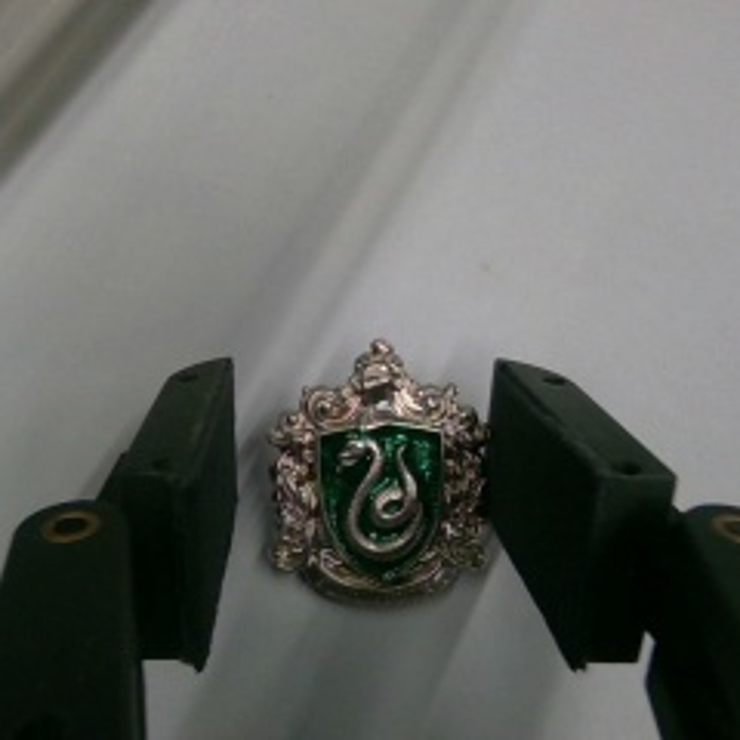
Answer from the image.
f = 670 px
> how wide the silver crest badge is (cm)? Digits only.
3.0
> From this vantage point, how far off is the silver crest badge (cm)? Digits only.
9.7
